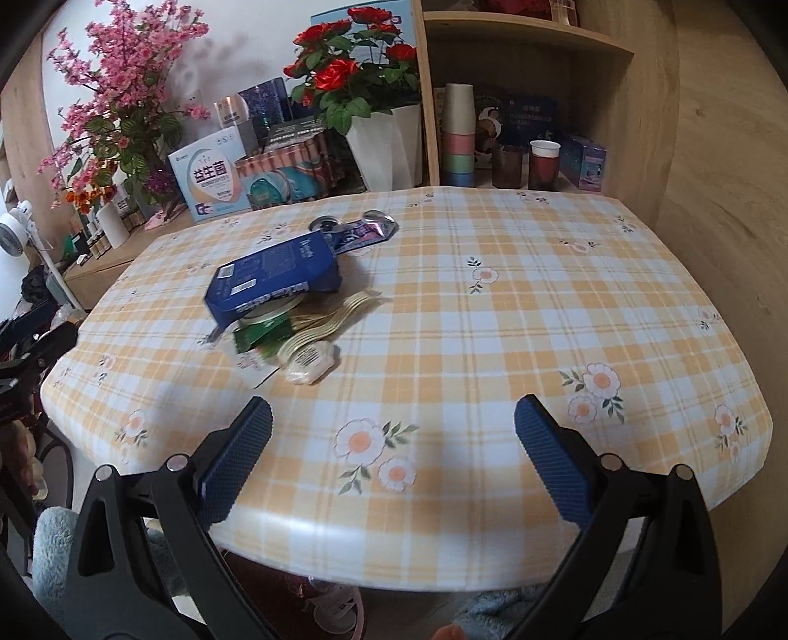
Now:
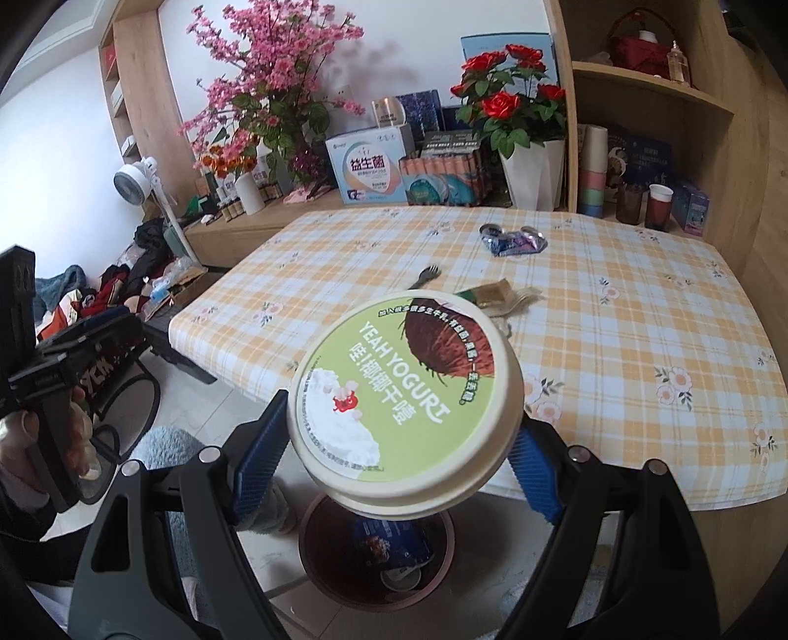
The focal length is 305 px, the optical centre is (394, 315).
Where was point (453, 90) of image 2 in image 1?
[287, 70]
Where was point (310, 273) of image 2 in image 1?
[142, 313]
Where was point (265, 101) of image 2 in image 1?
[118, 122]
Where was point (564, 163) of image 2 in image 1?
[421, 131]
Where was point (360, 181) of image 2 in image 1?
[205, 193]
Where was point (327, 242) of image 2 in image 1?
[164, 271]
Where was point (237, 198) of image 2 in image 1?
[102, 232]
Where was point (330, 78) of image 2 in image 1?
[182, 84]
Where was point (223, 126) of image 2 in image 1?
[79, 156]
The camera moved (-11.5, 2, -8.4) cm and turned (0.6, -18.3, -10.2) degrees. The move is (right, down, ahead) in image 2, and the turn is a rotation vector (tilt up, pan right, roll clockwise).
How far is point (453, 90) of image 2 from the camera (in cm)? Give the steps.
In image 1: (287, 70)
Lens distortion: too large to triangulate
Depth ≈ 53.9 cm
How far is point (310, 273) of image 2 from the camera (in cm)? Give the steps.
In image 1: (142, 313)
Lens distortion: too large to triangulate
Depth ≈ 58.8 cm
